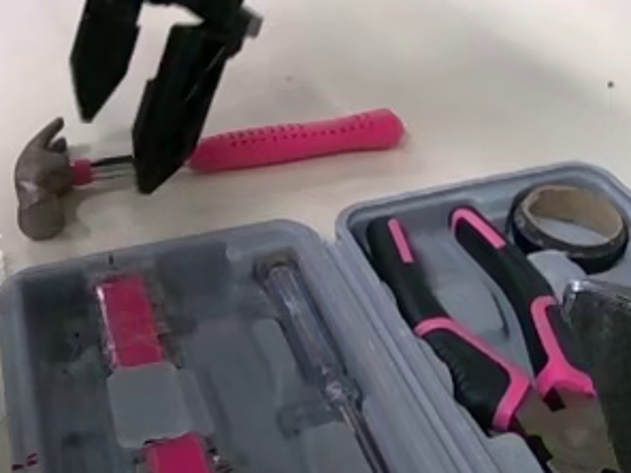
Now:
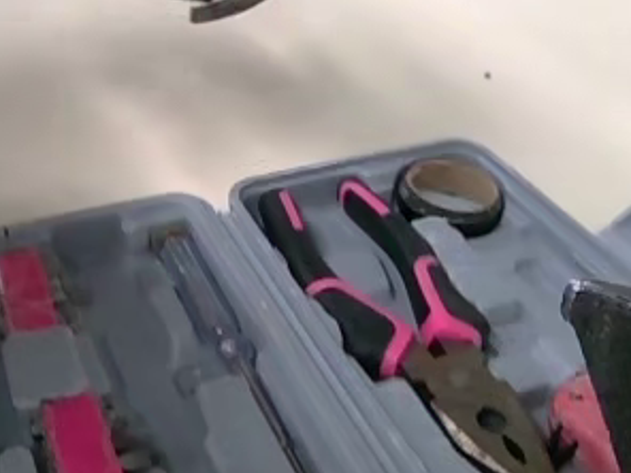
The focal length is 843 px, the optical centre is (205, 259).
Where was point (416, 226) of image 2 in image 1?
[533, 261]
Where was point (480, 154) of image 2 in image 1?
[603, 179]
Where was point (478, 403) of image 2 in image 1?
[598, 465]
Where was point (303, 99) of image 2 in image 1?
[412, 112]
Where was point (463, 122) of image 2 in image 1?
[584, 140]
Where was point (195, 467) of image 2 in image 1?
out of view
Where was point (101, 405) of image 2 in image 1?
[204, 448]
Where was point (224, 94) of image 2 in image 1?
[330, 107]
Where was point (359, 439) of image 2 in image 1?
out of view
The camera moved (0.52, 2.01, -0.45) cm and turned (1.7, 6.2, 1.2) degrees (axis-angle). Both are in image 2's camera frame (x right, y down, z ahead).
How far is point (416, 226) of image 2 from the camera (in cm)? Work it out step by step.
Same point in image 1: (533, 261)
Lens distortion: small
Without the rotation = (533, 261) rotated by (-1.7, -6.2, -1.2) degrees = (432, 280)
Shift in y = 280 - 226 = 54 px
Pixels from centre = 280 - 259 = 21 px
Depth = (focal length × move down - pixels from centre × move ahead) / shift = (843 × 2.01 - 21 × (-0.45)) / 54 = (1694.43 - (-9.45)) / 54 = 1703.88 / 54 = 31.6 cm
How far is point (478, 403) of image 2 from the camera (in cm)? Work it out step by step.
Same point in image 1: (598, 465)
Lens distortion: small
Without the rotation = (598, 465) rotated by (-1.7, -6.2, -1.2) degrees = (499, 475)
Shift in y = 475 - 403 = 72 px
Pixels from centre = 475 - 259 = 216 px
Depth = (focal length × move down - pixels from centre × move ahead) / shift = (843 × 2.01 - 216 × (-0.45)) / 72 = (1694.43 - (-97.2)) / 72 = 1791.63 / 72 = 24.9 cm
